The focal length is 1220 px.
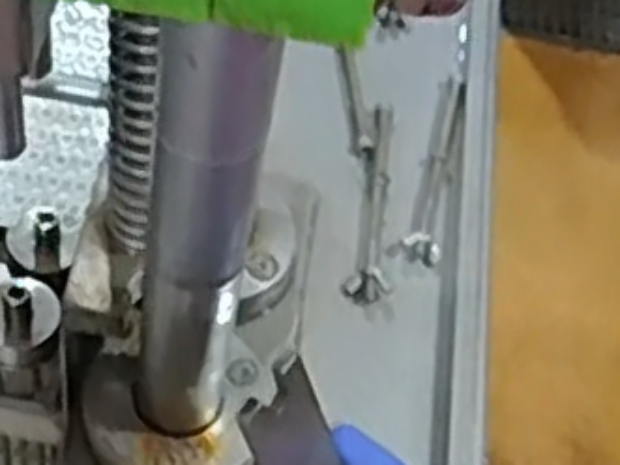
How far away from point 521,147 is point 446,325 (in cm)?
142.9

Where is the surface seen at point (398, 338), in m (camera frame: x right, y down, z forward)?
(0.041, 0.049, 0.584)

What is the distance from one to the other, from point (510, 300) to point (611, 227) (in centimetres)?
24.5

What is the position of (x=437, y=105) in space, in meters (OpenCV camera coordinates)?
(0.069, -0.069, 0.679)

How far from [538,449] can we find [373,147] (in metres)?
1.148

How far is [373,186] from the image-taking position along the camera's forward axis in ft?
2.098

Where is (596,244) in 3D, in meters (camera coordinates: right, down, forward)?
(0.430, 0.017, 1.914)

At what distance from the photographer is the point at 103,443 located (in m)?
0.499

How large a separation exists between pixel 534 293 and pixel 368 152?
1.221 metres

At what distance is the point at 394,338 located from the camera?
0.584 metres

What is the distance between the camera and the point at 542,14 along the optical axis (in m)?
2.213

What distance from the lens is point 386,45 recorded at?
2.267 ft

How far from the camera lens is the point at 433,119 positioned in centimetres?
67.4

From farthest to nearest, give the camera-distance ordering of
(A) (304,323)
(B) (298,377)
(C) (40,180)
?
(C) (40,180)
(A) (304,323)
(B) (298,377)

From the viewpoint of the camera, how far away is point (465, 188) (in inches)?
25.13

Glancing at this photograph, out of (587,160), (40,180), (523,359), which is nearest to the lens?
(40,180)

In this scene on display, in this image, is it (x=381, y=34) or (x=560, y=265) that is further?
(x=560, y=265)

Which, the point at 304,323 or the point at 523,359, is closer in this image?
the point at 304,323

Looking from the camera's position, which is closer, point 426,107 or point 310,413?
point 310,413

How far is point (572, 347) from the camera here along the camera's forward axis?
5.894 ft

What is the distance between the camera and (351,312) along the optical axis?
59.1cm

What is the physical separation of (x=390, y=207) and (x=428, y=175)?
33 millimetres

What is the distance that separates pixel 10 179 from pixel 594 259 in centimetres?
125.8
